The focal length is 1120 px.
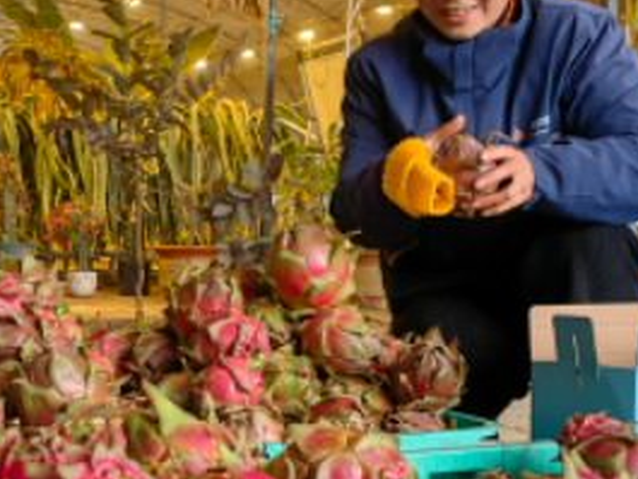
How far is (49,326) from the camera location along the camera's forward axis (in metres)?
1.38

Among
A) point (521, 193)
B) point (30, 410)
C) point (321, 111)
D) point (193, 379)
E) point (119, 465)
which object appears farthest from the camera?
point (321, 111)

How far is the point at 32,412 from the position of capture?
3.83 feet

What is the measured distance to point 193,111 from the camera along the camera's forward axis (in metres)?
6.56

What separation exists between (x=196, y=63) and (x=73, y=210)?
363 cm

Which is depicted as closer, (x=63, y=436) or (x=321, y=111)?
(x=63, y=436)

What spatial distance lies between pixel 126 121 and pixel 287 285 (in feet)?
5.71

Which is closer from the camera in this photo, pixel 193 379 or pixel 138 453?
pixel 138 453

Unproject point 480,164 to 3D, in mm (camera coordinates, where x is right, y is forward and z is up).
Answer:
(238, 1746, 109)

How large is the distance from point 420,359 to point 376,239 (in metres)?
0.59

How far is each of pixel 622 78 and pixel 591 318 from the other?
657 mm

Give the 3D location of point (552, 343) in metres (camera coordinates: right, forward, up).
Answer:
(0.34, 1.72, -0.16)

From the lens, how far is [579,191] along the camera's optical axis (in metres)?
1.92

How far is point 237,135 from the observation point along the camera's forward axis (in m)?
7.39

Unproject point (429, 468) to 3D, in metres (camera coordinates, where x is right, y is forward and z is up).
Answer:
(0.13, 1.29, -0.26)

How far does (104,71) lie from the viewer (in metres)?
3.36

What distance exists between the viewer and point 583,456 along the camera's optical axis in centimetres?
119

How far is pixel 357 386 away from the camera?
153 cm

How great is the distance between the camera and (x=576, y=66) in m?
2.11

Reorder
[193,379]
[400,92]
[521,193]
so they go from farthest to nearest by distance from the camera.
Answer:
[400,92]
[521,193]
[193,379]

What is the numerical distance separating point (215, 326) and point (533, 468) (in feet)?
1.43

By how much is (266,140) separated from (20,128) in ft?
11.9

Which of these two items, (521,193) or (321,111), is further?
(321,111)
